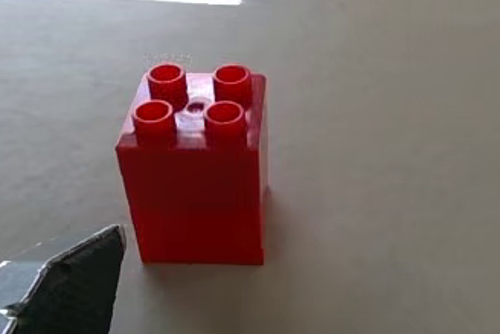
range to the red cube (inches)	5.3
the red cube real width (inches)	1.3
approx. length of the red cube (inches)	1.9
